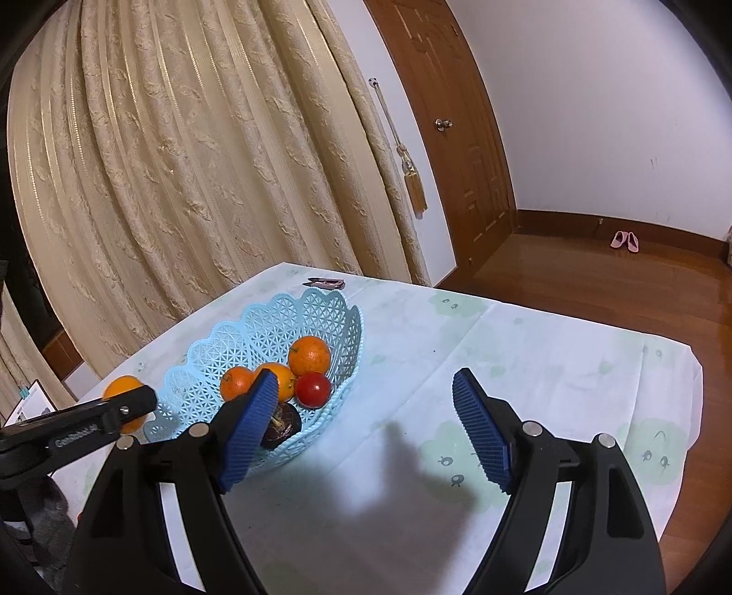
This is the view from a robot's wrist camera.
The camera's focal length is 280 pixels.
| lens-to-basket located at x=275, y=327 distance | 29.4 cm |
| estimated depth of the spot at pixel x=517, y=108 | 149.8 cm |
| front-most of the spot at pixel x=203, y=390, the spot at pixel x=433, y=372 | the spot at pixel x=433, y=372 |
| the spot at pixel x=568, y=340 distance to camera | 17.5 cm |
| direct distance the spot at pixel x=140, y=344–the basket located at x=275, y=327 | 55.1 cm |
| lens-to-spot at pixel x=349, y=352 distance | 22.1 cm |
